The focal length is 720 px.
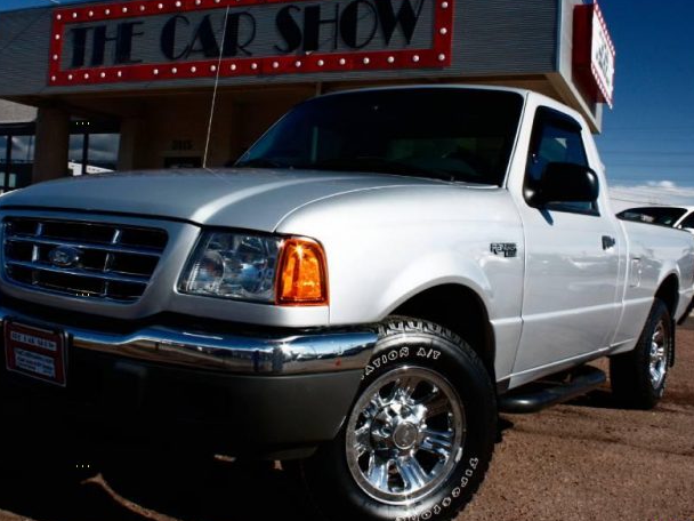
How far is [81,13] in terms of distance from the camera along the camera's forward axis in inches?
523

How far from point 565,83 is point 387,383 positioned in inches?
354

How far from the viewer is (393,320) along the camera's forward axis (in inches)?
92.1

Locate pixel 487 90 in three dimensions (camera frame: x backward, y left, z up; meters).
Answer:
(-3.42, -0.67, 0.81)

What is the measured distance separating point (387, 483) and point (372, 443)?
0.50 feet

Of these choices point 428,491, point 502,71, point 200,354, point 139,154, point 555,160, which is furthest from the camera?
point 139,154

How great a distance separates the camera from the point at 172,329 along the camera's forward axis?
2.08m

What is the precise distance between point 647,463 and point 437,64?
7.96m

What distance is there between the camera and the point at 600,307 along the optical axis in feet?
12.3

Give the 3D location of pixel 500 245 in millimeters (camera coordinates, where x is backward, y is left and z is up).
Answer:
(-2821, -594, 61)

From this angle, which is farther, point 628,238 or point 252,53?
point 252,53

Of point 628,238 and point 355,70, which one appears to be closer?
point 628,238

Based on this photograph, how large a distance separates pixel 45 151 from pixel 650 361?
1389cm

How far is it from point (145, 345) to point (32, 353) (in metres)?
0.52

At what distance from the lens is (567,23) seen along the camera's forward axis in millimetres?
10260

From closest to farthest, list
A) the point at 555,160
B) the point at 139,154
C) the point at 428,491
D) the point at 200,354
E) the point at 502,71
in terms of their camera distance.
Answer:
the point at 200,354 → the point at 428,491 → the point at 555,160 → the point at 502,71 → the point at 139,154

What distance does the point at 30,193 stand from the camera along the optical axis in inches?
105

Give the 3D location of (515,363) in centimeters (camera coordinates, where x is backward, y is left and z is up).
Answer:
(-305, -70, -43)

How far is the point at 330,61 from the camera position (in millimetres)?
11233

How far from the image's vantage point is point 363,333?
2.20 metres

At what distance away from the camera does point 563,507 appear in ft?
9.56

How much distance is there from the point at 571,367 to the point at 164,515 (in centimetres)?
215
